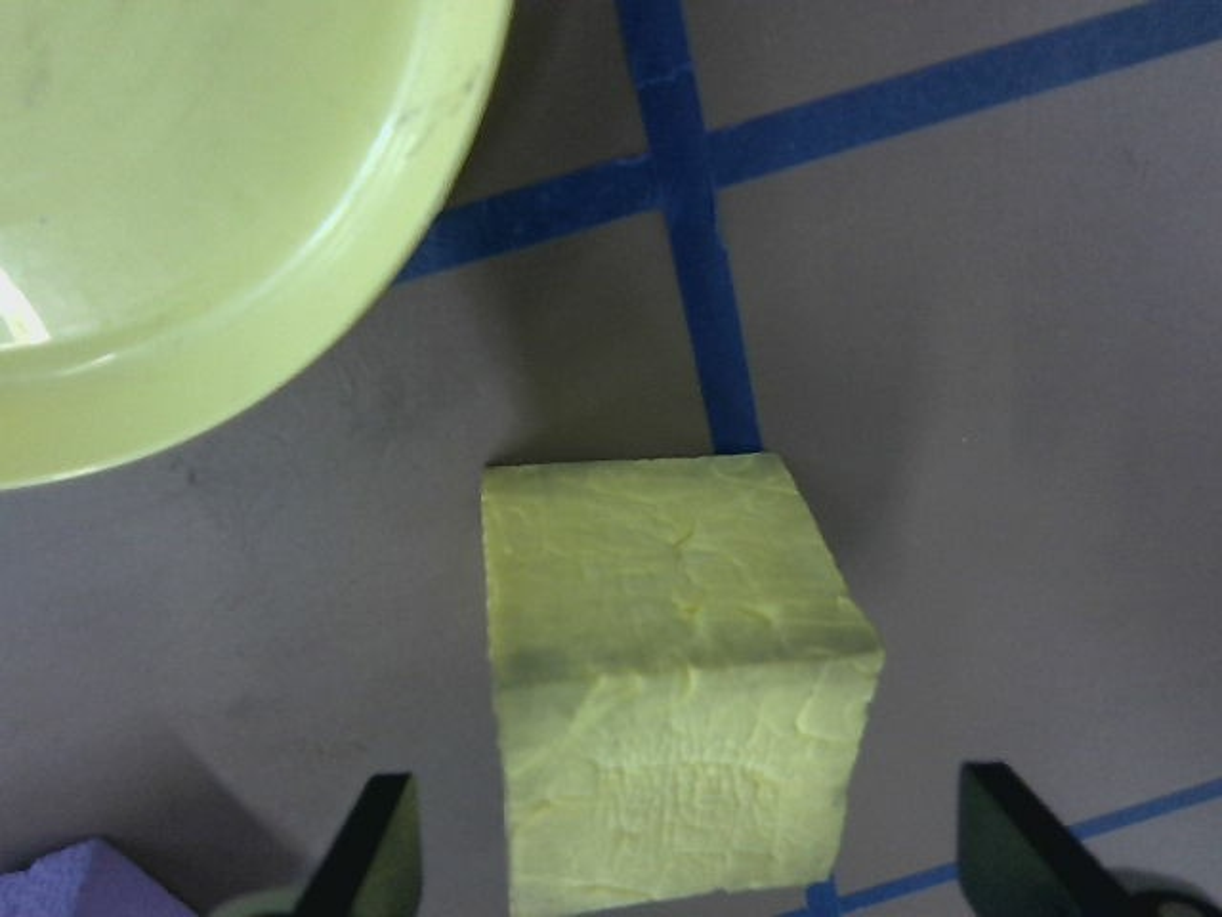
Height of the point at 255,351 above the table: 1.5 centimetres
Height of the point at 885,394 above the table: 0.0 centimetres
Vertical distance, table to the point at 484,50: 1.8 centimetres
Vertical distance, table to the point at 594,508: 1.7 centimetres
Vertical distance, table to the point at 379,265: 1.9 centimetres
